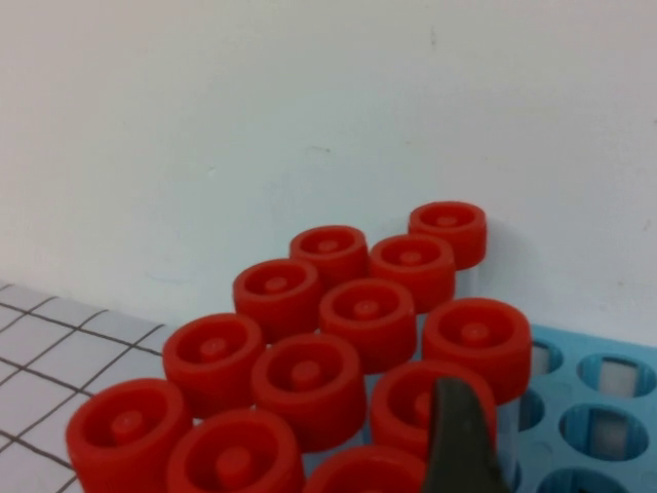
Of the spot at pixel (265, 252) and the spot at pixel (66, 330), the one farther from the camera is the spot at pixel (66, 330).
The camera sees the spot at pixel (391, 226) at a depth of 29.1cm.
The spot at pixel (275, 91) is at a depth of 29.5cm.
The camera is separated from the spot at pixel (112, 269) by 42.1cm.
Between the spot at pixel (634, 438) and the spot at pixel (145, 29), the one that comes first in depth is the spot at pixel (634, 438).
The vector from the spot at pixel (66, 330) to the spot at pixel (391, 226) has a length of 25.5cm.
